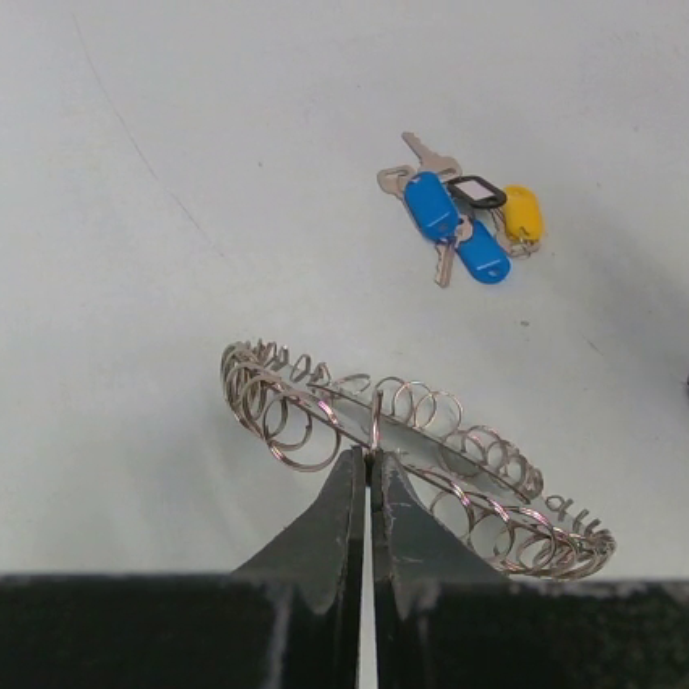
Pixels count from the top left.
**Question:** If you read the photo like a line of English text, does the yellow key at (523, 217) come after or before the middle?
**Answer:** After

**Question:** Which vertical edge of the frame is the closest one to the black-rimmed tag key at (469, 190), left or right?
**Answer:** Right

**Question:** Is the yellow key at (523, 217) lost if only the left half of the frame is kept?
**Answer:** Yes

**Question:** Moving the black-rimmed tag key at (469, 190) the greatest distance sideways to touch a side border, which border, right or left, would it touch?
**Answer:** Left

